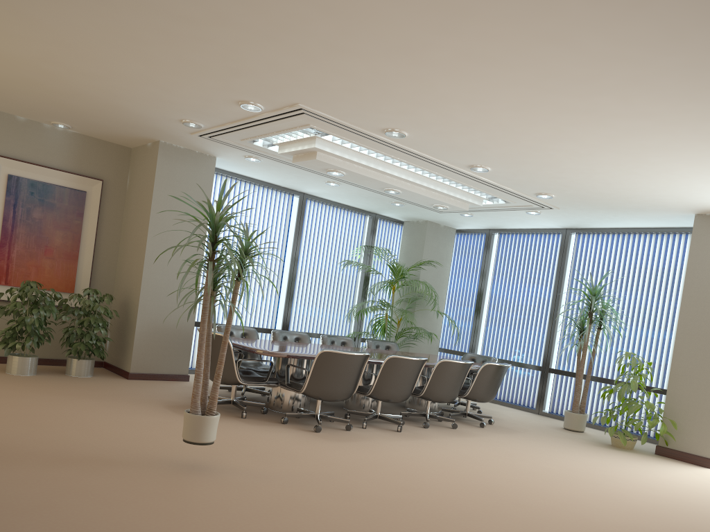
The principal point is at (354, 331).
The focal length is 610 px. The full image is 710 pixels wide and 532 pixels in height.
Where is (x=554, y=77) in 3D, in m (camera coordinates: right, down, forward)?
(1.36, -1.73, 4.18)

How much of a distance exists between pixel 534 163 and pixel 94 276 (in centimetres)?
579

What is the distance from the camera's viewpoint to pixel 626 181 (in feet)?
21.5

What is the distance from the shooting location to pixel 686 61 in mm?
3679

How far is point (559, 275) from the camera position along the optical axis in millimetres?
9853

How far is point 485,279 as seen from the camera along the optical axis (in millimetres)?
10956

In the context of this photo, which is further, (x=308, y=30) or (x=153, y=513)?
(x=308, y=30)

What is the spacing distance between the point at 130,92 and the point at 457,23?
359cm

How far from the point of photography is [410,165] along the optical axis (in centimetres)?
734

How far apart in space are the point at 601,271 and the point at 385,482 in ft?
20.6

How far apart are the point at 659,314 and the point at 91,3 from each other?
7.92 m

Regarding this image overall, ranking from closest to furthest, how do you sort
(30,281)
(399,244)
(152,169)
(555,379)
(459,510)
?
1. (459,510)
2. (30,281)
3. (152,169)
4. (555,379)
5. (399,244)

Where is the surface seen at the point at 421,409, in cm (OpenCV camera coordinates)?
(92, 109, 849)

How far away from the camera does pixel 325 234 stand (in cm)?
1051

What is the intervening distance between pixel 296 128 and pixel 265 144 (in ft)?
3.44

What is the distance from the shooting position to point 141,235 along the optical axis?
786cm

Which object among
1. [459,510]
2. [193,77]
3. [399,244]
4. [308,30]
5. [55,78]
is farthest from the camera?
[399,244]

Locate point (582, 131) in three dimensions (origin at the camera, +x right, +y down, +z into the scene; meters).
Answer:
(1.93, -1.69, 5.18)

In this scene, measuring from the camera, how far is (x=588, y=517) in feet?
14.9

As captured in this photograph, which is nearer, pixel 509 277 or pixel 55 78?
pixel 55 78

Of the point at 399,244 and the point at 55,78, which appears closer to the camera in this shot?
the point at 55,78

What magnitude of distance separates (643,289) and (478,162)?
395 centimetres

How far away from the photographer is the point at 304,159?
6.87 m
